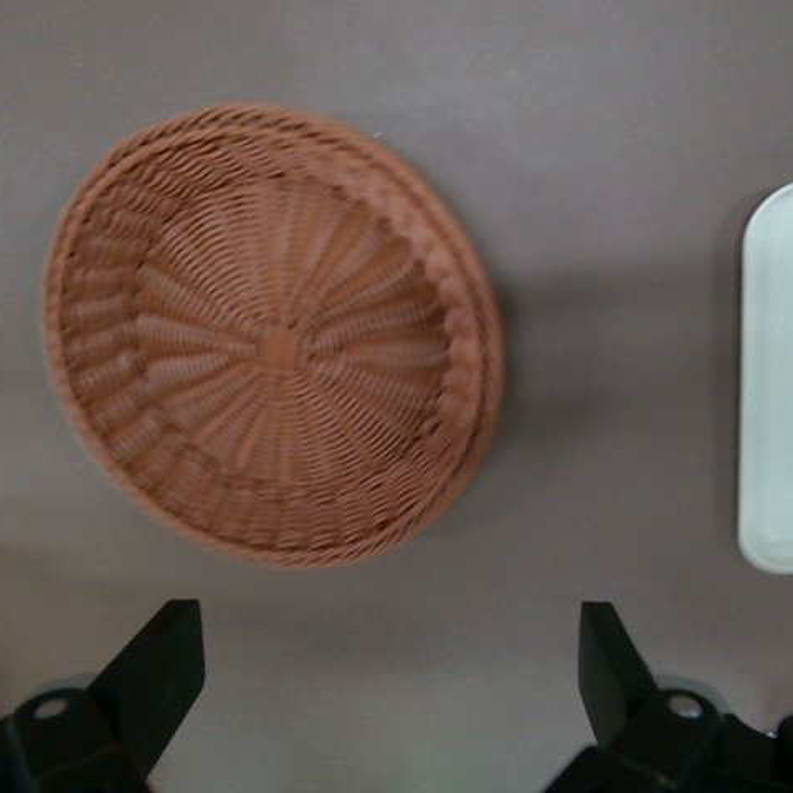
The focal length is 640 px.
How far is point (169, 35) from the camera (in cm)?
38.9
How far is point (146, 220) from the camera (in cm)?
40.5
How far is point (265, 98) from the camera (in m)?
0.394
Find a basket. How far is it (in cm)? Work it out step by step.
Pixel: (271, 329)
Endpoints: (273, 108), (273, 564)
Apparent span = 564 - 108 = 456 px
Real span ~ 28.9 cm
Distance from the camera = focal length * real span / apparent span = 640 * 28.9 / 456 = 40.6 cm
